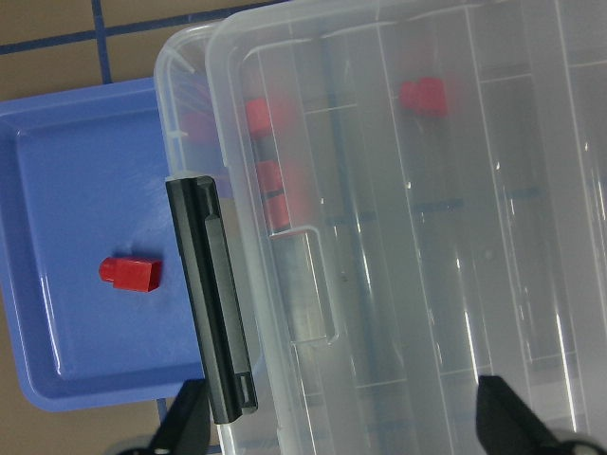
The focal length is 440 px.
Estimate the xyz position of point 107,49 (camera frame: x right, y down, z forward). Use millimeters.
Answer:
(-218, -193, 477)

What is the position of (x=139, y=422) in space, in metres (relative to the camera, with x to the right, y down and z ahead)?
(-0.191, 0.223, 0.498)

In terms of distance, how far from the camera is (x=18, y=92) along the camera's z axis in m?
0.48

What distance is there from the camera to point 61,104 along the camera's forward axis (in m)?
0.46

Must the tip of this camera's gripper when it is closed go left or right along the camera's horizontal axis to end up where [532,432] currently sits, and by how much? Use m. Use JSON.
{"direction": "right", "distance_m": 0.045}

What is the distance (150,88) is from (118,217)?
0.475ft

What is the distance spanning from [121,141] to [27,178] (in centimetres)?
11.5

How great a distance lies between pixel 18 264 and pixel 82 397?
0.521 feet

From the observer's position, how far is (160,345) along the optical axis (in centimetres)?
49.2

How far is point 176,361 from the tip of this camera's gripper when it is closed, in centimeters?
38.0

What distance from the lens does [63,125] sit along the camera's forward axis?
0.48m

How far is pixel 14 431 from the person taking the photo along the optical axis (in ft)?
1.65

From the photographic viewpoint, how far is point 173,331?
19.32 inches

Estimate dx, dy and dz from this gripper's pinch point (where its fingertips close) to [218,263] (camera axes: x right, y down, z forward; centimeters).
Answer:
(-7.7, -3.2, 15.8)

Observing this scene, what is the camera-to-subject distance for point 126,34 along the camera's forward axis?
0.48 metres

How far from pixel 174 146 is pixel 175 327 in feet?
0.82

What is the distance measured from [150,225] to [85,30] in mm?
223

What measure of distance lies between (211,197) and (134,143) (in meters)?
0.22

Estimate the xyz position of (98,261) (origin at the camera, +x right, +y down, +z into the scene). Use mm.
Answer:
(-233, 38, 489)

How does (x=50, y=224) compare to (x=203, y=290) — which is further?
(x=50, y=224)

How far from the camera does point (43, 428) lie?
50.1 centimetres

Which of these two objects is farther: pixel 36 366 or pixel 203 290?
pixel 36 366

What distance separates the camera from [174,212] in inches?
12.30

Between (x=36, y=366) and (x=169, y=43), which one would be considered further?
(x=36, y=366)

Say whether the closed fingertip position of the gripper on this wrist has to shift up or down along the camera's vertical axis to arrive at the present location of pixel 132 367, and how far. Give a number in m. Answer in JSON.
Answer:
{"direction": "down", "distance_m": 0.100}
